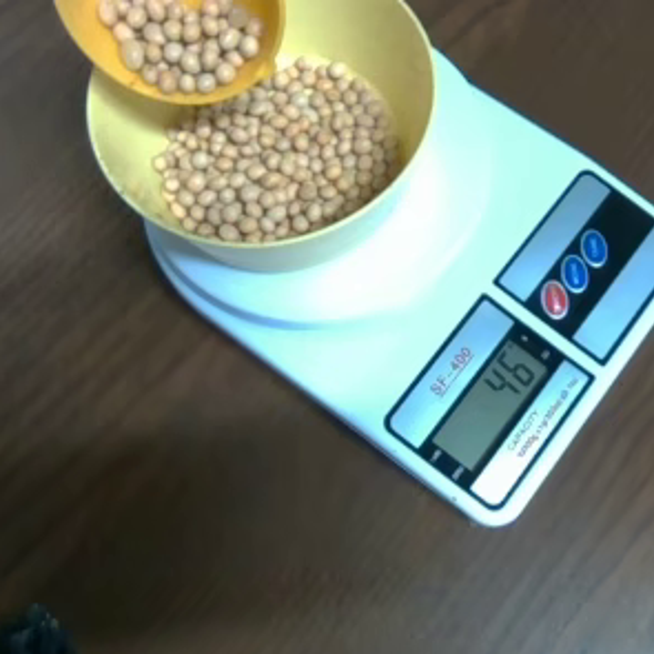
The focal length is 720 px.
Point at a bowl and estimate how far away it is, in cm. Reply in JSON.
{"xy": [362, 34], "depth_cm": 27.3}
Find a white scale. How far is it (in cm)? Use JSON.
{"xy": [462, 344], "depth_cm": 28.1}
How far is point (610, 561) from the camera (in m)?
0.277
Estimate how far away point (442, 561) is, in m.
0.277
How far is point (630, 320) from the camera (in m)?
0.291
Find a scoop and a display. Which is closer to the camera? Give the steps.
Scoop: pixel (225, 92), depth ≈ 23.8 cm
Display: pixel (511, 377), depth ≈ 28.1 cm
Compare the depths: 23.8 < 28.1
Closer: scoop
